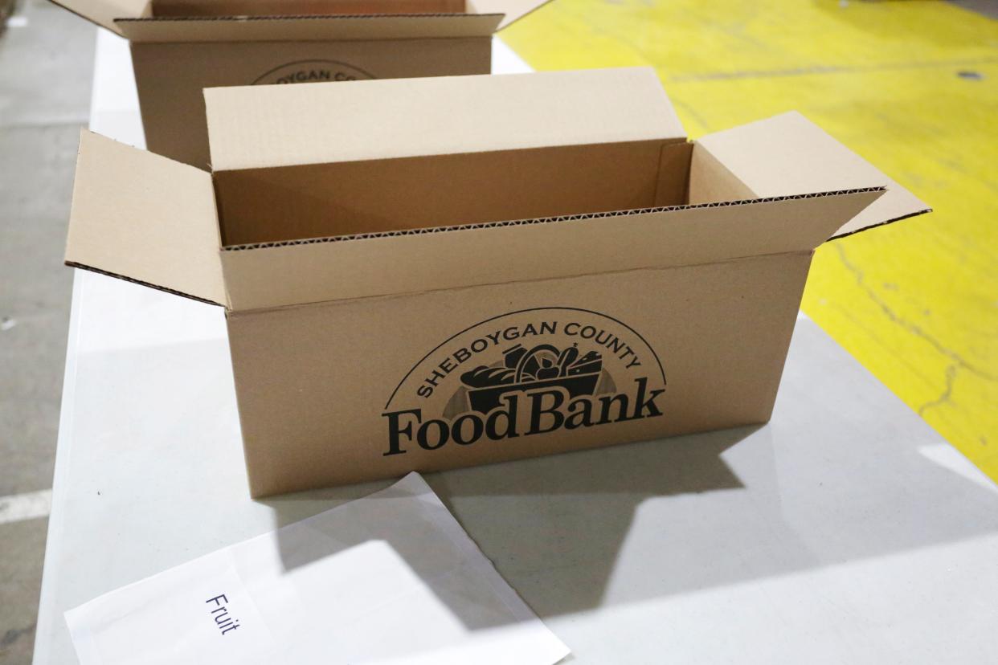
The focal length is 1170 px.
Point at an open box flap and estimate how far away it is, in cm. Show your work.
Position in the image: (531, 249)
Edges: (227, 279), (881, 194)
Size in pixels = sqrt((881 - 227)^2 + (279 - 194)^2) = 660 px
True size ≈ 42.5 cm
Distance = focal length * true size / size in pixels = 1170 * 42.5 / 660 = 75.3 cm
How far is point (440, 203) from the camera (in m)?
0.94
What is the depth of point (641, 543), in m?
0.80
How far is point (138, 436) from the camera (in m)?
0.85
